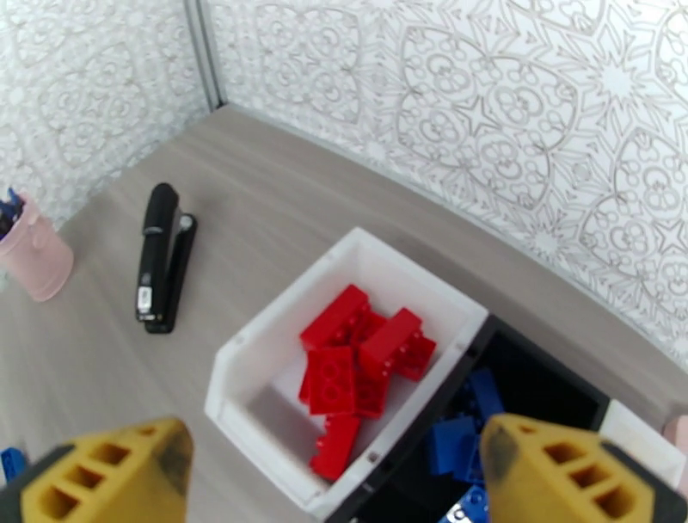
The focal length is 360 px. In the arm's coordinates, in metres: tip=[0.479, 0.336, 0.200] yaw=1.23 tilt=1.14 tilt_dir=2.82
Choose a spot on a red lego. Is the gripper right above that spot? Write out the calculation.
Red lego: at (335, 446)
Where the gripper would land: (355, 473)
Offset right in the picture ≈ -0.013 m
Offset up in the picture ≈ 0.024 m
Picture right, in the arm's axes = (cos(yaw), sin(yaw)) = (cos(1.23), sin(1.23)) = (0.334, 0.942)
Picture up, in the arm's axes = (-sin(yaw), cos(yaw)) = (-0.942, 0.334)
Move = offset right × picture right + offset up × picture up = -0.013 × (0.334, 0.942) + 0.024 × (-0.942, 0.334) = (-0.027, -0.004) m
New position = tip + move = (0.479, 0.336) + (-0.027, -0.004) = (0.452, 0.332) m
Distance to move = √((-0.027)² + (-0.004)²) = 0.027 m
Lined up (within 0.02 m)? 0.027 ≥ 0.02, so no
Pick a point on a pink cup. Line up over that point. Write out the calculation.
Pink cup: at (37, 258)
Where the gripper would land: (355, 473)
Offset right in the picture ≈ -0.366 m
Offset up in the picture ≈ 0.179 m
Picture right, in the arm's axes = (cos(yaw), sin(yaw)) = (cos(1.23), sin(1.23)) = (0.334, 0.942)
Picture up, in the arm's axes = (-sin(yaw), cos(yaw)) = (-0.942, 0.334)
Move = offset right × picture right + offset up × picture up = -0.366 × (0.334, 0.942) + 0.179 × (-0.942, 0.334) = (-0.291, -0.285) m
New position = tip + move = (0.479, 0.336) + (-0.291, -0.285) = (0.188, 0.051) m
Distance to move = √((-0.291)² + (-0.285)²) = 0.407 m
Lined up before the move (within 0.02 m)? 0.407 ≥ 0.02, so no
